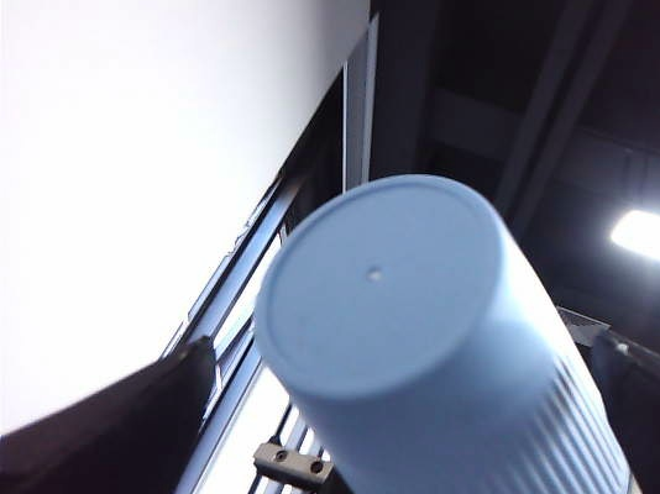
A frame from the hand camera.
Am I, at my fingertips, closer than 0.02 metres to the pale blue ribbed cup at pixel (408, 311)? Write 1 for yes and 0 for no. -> 0
